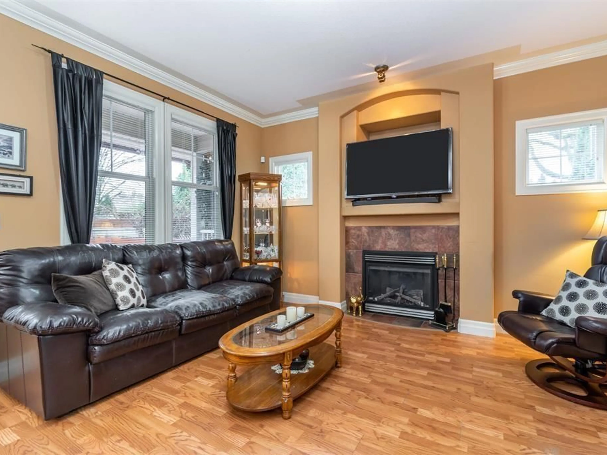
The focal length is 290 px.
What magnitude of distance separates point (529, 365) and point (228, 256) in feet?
11.1

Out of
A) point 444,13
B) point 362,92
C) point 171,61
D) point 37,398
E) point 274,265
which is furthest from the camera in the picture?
point 274,265

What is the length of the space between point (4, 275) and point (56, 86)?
166cm

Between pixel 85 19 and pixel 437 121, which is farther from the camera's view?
pixel 437 121

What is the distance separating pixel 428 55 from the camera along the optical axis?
10.2ft

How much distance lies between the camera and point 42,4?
8.09ft

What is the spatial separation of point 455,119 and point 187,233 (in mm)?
3688

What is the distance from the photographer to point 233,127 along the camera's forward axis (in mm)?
4506

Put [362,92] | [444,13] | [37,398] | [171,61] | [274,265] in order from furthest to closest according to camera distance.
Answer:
[274,265] > [362,92] > [171,61] > [444,13] > [37,398]

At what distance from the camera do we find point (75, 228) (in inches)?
109

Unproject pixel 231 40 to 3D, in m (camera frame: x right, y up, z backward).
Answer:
(-0.70, 1.83, -2.90)

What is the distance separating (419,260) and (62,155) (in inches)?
157

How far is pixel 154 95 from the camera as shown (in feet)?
11.6

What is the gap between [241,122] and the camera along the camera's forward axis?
4.75m

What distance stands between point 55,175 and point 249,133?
110 inches

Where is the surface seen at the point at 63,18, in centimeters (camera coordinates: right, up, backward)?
(-208, 181, -263)

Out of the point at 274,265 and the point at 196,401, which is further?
the point at 274,265

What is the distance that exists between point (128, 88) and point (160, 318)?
2.55 metres

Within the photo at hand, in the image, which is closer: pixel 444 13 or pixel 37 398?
pixel 37 398

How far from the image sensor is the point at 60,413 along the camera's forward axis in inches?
74.9

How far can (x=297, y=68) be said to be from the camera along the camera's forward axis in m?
3.40

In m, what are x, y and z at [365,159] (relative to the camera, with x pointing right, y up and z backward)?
(0.85, 0.94, -4.02)

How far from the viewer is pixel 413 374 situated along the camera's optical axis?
7.82 feet
